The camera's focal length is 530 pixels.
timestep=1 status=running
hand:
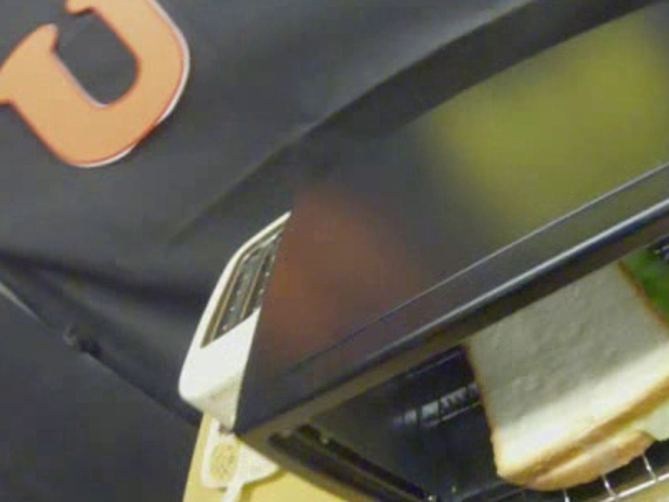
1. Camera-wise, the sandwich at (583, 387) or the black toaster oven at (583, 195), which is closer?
The black toaster oven.
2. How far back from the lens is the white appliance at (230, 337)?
0.344 meters.
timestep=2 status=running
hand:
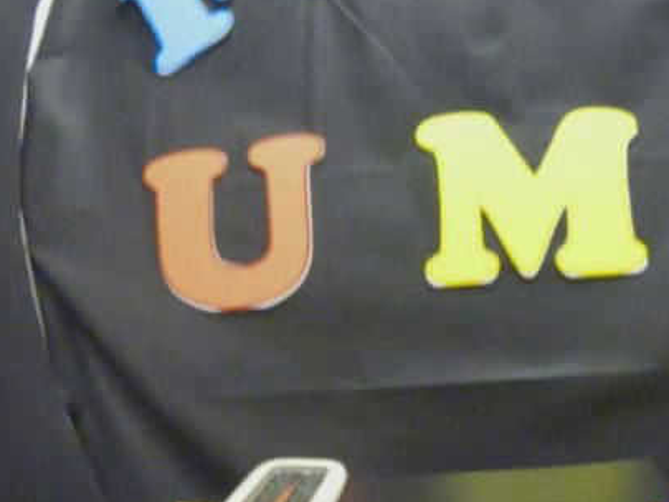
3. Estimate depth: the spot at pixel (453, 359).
0.784 meters.
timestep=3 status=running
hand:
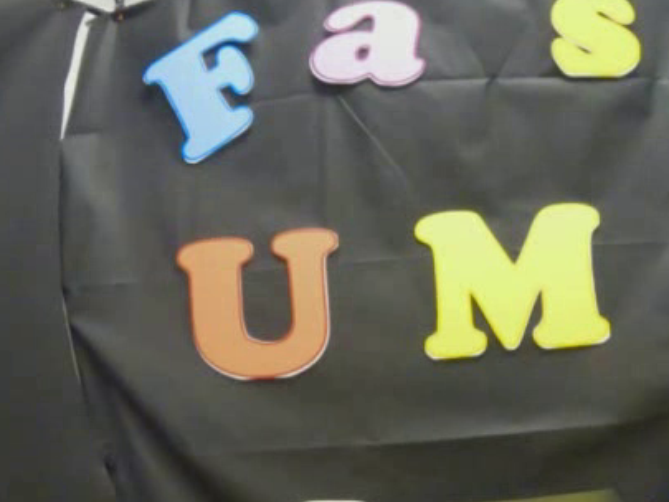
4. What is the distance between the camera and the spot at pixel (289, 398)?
0.968 meters.
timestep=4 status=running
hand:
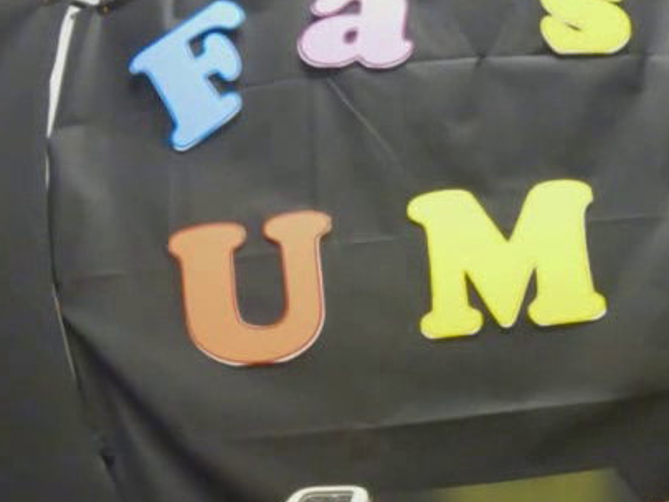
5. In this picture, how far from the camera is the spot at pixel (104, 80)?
1.131 meters.
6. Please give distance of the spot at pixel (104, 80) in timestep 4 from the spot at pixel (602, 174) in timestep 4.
1.132 meters.
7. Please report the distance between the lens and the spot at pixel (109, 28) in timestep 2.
0.992 meters.
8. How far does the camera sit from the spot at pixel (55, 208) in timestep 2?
0.976 meters.
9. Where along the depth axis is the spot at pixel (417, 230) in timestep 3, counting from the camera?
0.962 meters.
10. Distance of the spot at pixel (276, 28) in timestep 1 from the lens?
0.613 meters.
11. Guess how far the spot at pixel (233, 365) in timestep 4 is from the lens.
0.992 meters.
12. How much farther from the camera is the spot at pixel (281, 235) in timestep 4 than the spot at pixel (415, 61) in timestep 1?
0.393 meters.
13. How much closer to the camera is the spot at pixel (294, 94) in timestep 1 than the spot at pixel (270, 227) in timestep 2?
0.221 meters.
